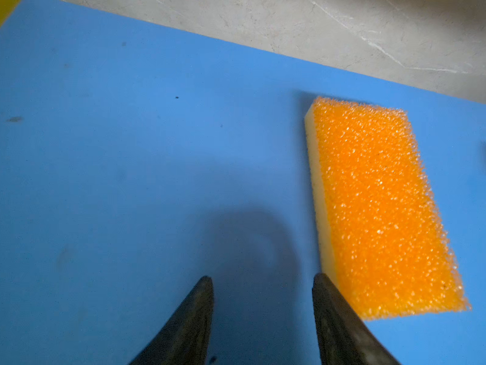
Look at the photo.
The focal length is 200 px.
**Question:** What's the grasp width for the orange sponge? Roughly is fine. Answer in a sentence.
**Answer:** That'd be about 7 centimetres.

